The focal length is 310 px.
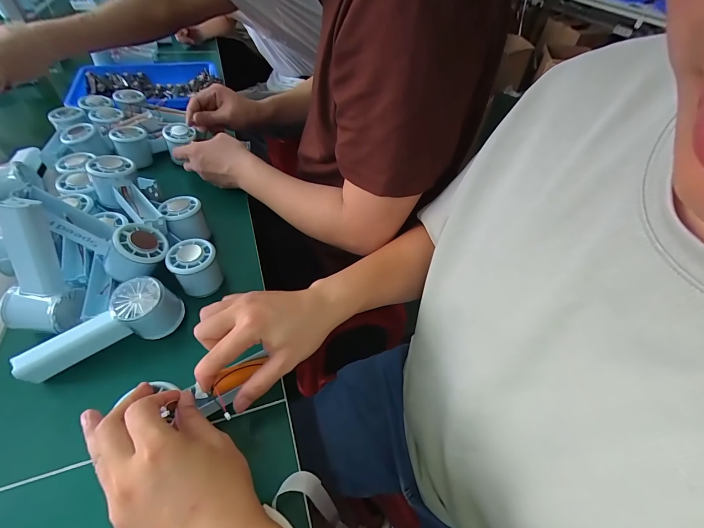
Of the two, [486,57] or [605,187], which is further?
[486,57]

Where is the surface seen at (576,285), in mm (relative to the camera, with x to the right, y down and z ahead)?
(139, 13, 192)

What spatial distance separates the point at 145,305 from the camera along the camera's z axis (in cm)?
34.2

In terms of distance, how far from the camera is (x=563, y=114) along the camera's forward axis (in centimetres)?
22.6

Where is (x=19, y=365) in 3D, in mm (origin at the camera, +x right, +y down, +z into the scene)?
(-328, 100, 306)

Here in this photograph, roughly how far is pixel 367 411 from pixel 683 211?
451 millimetres

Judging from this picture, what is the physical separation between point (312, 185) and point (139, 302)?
268 millimetres

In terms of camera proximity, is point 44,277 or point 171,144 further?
point 171,144

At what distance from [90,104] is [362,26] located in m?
0.608

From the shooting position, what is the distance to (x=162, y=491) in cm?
19.9

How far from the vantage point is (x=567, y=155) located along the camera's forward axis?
215 mm

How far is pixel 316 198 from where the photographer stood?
44.4cm

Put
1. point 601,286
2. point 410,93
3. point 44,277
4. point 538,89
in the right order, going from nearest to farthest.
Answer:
point 601,286 < point 538,89 < point 410,93 < point 44,277

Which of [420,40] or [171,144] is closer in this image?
[420,40]

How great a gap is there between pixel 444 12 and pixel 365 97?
0.315 feet

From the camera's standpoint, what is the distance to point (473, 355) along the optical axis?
10.94 inches

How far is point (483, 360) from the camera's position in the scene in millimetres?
267

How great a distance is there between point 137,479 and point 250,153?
0.437 meters

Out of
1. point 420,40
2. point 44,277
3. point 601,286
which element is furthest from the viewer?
point 44,277

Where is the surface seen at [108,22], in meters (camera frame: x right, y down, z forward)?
(-0.455, -0.451, 0.580)

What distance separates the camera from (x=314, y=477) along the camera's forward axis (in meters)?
0.303

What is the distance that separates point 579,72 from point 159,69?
97.5cm

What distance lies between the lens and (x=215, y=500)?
204 mm
